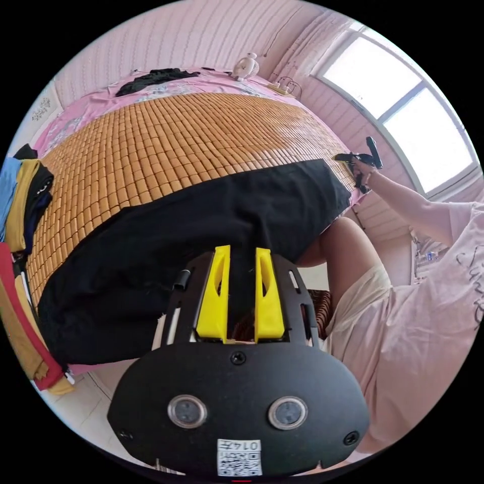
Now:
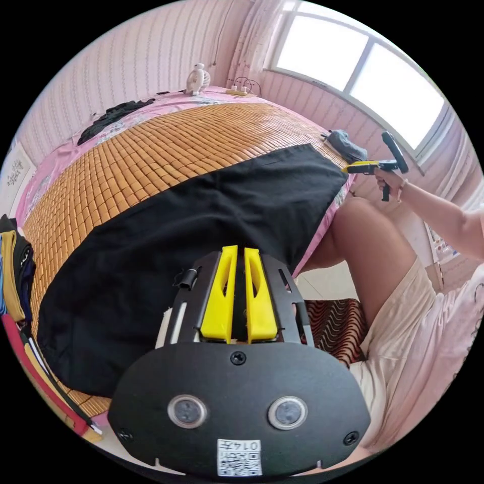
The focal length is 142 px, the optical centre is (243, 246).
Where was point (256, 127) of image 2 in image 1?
[288, 130]
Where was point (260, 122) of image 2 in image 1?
[293, 127]
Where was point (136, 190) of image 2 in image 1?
[180, 156]
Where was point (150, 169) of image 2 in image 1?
[194, 141]
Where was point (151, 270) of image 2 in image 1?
[188, 222]
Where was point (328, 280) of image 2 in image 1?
[310, 281]
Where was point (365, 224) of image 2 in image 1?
[352, 237]
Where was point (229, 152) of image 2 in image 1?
[262, 148]
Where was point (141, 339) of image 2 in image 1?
[165, 273]
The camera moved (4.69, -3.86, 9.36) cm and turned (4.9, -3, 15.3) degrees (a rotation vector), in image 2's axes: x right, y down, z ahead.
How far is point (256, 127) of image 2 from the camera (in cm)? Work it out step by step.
Same point in image 1: (288, 130)
Lens distortion: too large to triangulate
Depth ≈ 56.2 cm
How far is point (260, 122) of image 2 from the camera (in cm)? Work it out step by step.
Same point in image 1: (293, 127)
Lens distortion: too large to triangulate
Depth ≈ 60.8 cm
